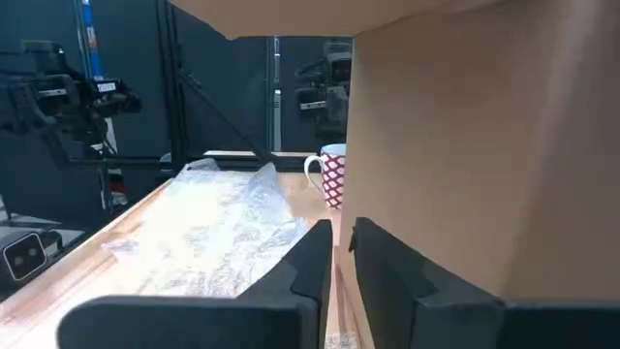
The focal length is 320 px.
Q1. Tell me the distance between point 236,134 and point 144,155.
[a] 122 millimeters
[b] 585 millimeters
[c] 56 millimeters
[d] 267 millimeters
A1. [d] 267 millimeters

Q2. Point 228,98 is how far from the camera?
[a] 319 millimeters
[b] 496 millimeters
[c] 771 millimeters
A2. [c] 771 millimeters

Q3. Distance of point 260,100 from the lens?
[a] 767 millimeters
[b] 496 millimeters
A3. [a] 767 millimeters

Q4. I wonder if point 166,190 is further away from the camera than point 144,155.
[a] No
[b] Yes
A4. [a] No

